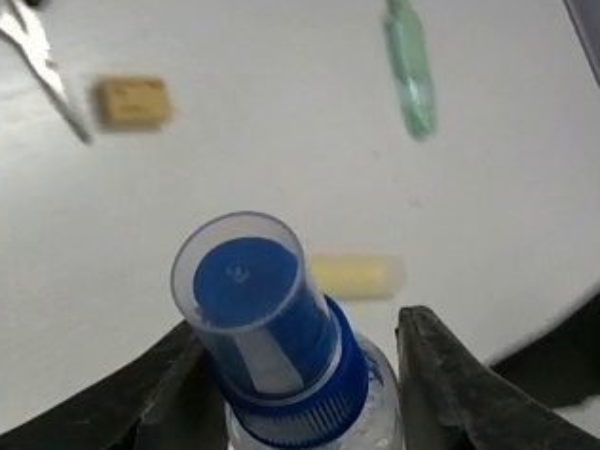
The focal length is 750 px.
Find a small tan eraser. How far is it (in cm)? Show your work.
Position in the image: (128, 101)
Endpoints: (99, 101), (168, 101)
Size in pixels = 168 - 99 = 69 px
Real size ~ 3.3 cm
Depth = focal length * real size / size in pixels = 750 * 3.3 / 69 = 35.9 cm
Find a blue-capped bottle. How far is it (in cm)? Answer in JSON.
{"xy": [310, 386], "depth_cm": 11.3}
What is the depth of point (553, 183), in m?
0.60
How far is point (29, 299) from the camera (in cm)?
31.7
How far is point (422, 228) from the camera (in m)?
0.48
